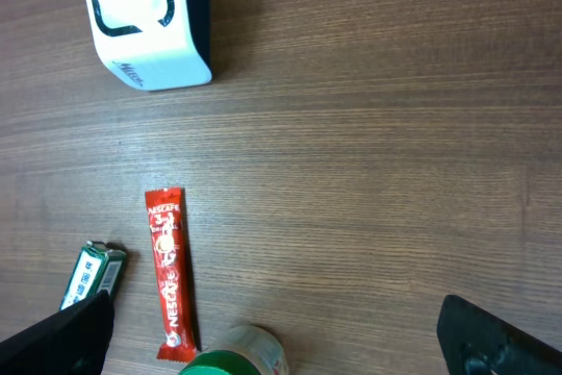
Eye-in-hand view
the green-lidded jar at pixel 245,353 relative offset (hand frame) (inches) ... 0.8 to the left, 5.1 down, 3.6 forward
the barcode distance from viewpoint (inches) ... 12.2
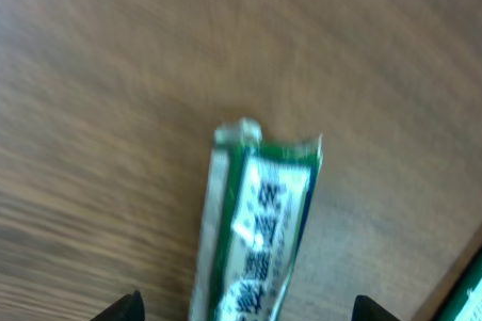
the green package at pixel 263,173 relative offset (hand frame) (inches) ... 0.2 to the right, 1.3 up, 0.8 forward
